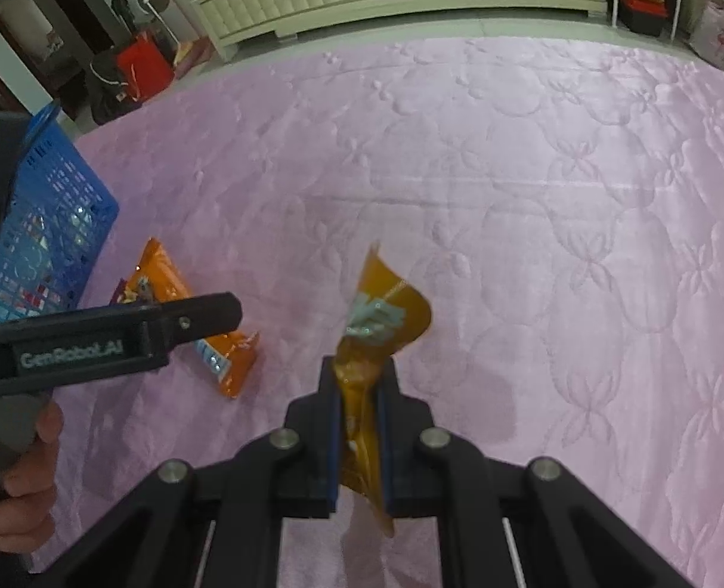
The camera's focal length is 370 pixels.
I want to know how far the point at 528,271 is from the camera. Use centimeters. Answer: 16.5 centimeters from the camera.
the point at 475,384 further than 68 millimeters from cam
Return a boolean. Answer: true
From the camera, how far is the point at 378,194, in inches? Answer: Close to 8.3 inches.
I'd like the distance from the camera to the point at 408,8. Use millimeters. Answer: Maybe 1009 millimeters.
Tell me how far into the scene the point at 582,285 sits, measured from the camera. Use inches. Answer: The depth is 6.0 inches.
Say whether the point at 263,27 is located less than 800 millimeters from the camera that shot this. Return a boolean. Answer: false
